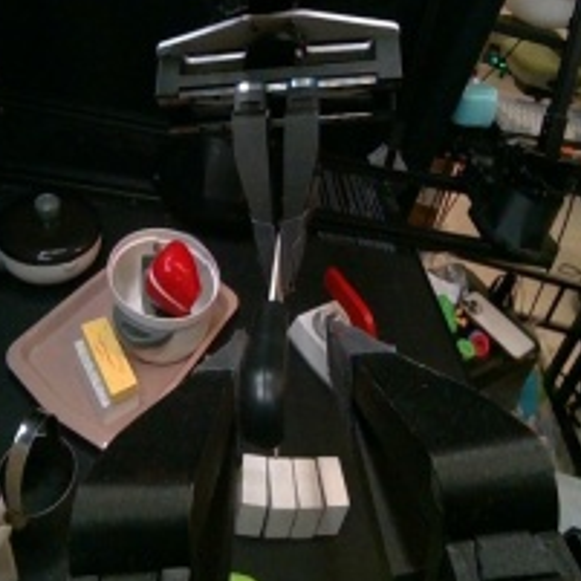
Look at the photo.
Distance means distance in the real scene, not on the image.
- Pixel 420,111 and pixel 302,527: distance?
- ~61.2 cm
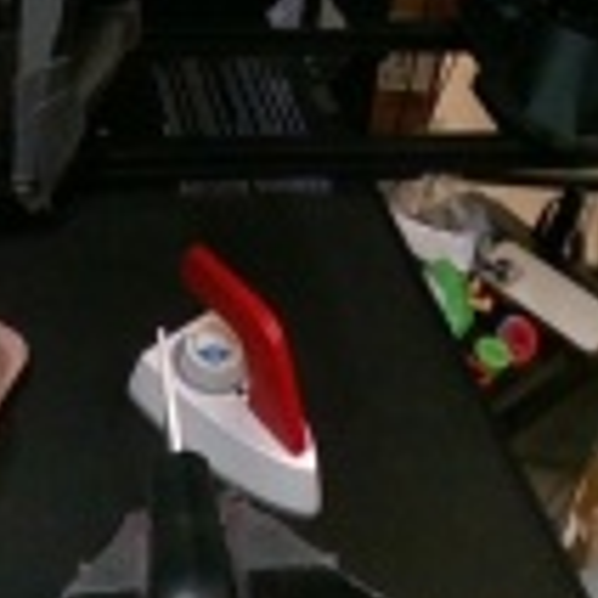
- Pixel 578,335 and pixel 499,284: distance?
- ~8.5 cm
